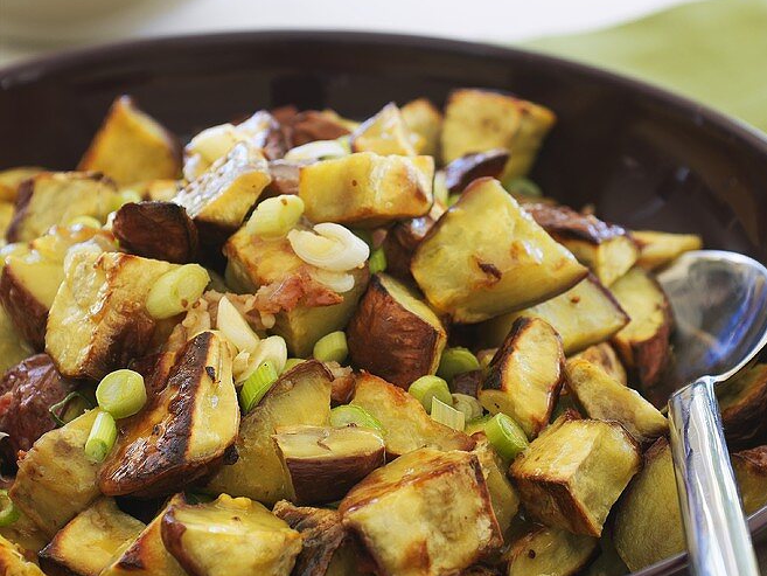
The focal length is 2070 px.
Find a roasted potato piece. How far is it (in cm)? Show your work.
Position in the image: (489, 258)
Opposite edges: (415, 254), (581, 265)
Size in the image = sqrt((581 - 415)^2 + (265 - 254)^2) = 166 px
Real size: about 4.9 cm
Depth = focal length * real size / size in the image = 2070 * 4.9 / 166 = 61.1 cm
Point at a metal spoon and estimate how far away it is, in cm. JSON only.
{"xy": [703, 464], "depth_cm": 54.0}
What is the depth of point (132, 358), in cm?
59.5
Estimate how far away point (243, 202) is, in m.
0.607
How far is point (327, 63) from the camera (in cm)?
75.3
